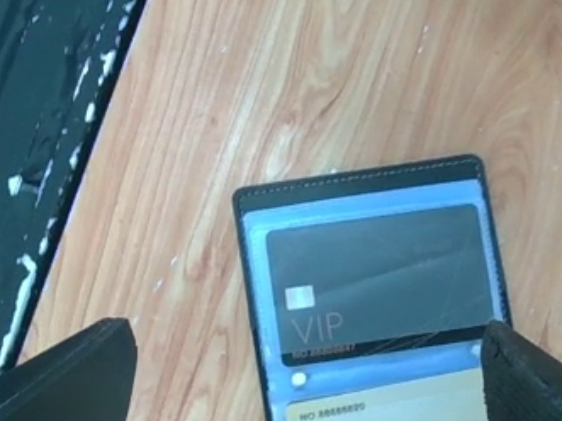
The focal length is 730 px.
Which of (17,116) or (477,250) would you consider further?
(17,116)

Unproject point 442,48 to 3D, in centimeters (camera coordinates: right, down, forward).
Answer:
(7.0, -6.9, 31.3)

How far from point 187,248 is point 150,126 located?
0.054 m

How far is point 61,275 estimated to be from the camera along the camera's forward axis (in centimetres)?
29.9

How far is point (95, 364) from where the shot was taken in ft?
0.426

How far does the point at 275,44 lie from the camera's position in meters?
0.315

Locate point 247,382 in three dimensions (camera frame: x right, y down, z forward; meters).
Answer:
(-0.013, 0.069, 0.289)

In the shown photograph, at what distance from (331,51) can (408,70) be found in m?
0.033

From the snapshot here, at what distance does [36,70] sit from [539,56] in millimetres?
213

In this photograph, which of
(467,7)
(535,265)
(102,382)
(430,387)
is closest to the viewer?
(102,382)

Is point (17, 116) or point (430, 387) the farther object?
point (17, 116)

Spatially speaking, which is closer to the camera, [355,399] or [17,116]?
[355,399]

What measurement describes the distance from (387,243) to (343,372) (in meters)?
0.053

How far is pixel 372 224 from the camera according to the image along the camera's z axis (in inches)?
11.38

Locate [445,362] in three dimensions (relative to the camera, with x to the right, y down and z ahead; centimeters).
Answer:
(6.4, 5.9, 27.7)

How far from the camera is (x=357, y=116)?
1.011ft

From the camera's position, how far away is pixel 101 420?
0.132 meters

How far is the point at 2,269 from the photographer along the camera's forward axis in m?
0.301

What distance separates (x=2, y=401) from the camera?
10.0 cm

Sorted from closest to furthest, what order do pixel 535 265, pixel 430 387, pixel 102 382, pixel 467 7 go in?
1. pixel 102 382
2. pixel 430 387
3. pixel 535 265
4. pixel 467 7

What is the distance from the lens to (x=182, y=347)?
292mm

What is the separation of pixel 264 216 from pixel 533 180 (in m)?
0.114

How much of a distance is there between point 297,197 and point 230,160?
0.033 meters
